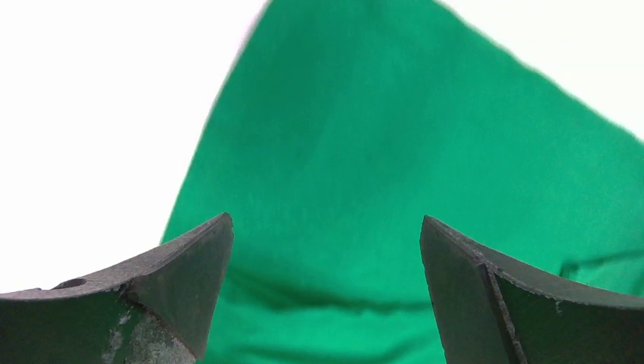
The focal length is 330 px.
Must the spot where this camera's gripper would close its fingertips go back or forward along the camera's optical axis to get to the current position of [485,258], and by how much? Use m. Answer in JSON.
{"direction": "back", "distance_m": 0.053}

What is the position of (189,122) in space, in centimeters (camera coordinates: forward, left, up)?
(20.6, 8.7, 4.0)

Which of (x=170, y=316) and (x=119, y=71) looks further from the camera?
(x=119, y=71)

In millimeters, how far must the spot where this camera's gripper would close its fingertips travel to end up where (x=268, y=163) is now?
91

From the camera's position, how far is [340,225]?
25.3 cm

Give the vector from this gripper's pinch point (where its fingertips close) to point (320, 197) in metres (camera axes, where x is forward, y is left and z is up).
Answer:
(0.093, 0.004, 0.008)

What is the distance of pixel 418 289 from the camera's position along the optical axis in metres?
0.291

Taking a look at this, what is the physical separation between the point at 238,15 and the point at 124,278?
0.560 ft

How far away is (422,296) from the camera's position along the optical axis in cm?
29.5

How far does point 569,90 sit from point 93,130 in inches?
13.77

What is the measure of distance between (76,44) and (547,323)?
0.793 feet

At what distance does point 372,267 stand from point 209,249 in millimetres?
178

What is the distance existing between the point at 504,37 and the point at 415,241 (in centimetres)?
17.0

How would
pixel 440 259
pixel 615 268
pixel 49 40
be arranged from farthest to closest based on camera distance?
pixel 615 268 > pixel 49 40 > pixel 440 259

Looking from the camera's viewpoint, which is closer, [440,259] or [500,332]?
[500,332]

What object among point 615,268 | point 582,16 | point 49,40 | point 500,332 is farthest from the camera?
point 615,268

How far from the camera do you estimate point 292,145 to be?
0.225 meters

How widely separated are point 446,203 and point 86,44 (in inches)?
10.49

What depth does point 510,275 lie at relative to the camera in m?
0.083

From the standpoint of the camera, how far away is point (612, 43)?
265 mm

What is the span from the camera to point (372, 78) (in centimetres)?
22.4

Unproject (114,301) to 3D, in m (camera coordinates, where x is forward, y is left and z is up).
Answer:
(0.066, 0.044, -0.024)

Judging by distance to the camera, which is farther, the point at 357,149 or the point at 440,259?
the point at 357,149

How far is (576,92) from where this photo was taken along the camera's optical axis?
27.0cm

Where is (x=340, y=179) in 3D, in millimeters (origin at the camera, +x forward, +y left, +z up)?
(241, -9, 4)

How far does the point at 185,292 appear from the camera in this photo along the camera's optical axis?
3.93 inches

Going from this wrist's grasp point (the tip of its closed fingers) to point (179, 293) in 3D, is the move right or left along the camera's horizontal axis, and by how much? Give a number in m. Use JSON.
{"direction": "left", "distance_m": 0.042}
